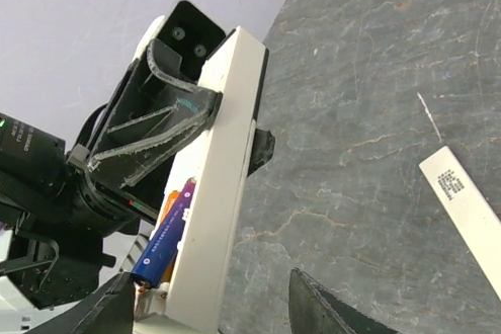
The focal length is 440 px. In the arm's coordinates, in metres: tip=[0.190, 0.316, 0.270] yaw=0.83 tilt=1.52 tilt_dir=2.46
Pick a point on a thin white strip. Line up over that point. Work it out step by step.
Thin white strip: pixel (483, 227)
Going straight down, the gripper lands at: (211, 281)
Offset right in the image ≈ 0.031 m
Offset up in the image ≈ 0.123 m
Image right, in the arm's axes = (cos(yaw), sin(yaw)) = (cos(0.83), sin(0.83)) = (0.675, 0.738)
Image up, in the arm's axes = (-sin(yaw), cos(yaw)) = (-0.738, 0.675)
Move = offset right * image right + offset up * image up = 0.031 * (0.675, 0.738) + 0.123 * (-0.738, 0.675) = (-0.070, 0.106) m
Goal = tip + move = (0.190, 0.316) + (-0.070, 0.106) = (0.120, 0.422) m
Length of the move = sqrt((-0.070)^2 + 0.106^2) = 0.127 m
Lined up already (within 0.02 m)? 0.127 >= 0.02, so no
